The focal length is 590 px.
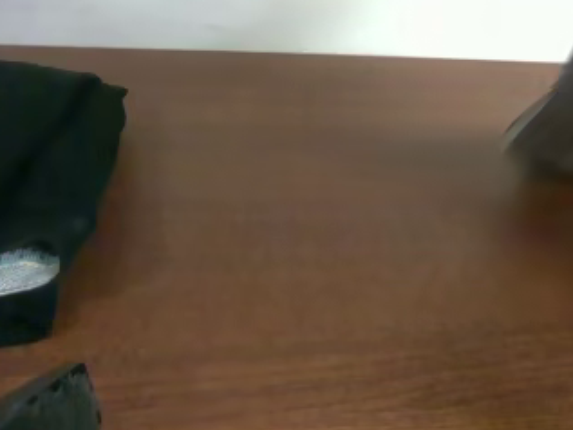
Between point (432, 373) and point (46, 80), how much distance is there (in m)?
0.318

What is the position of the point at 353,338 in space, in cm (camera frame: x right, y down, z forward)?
(3.6, 6.5, 31.2)

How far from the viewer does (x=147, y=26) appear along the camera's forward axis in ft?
1.955

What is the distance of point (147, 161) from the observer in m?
0.446

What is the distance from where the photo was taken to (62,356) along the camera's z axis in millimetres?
309

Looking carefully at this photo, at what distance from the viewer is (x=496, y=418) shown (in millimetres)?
270

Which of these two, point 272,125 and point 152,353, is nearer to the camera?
point 152,353

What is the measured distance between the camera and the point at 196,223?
390 mm

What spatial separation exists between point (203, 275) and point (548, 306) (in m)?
0.201

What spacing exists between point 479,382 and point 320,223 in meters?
0.148

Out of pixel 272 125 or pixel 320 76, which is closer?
pixel 272 125

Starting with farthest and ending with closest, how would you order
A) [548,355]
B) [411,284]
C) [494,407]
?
[411,284], [548,355], [494,407]

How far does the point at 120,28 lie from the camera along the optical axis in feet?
1.962

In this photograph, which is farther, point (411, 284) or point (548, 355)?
point (411, 284)

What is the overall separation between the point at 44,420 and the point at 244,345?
0.737 ft

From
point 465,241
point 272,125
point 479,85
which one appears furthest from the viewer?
point 479,85

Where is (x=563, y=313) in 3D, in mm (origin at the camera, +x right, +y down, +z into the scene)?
(159, 58, 321)

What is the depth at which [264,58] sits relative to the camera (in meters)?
0.592

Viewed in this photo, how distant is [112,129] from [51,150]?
60 mm

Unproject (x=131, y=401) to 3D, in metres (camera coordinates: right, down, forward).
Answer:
(-0.069, 0.085, 0.287)

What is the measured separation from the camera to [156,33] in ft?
1.966

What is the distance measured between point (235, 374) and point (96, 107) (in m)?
0.221

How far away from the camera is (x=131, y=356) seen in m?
0.308
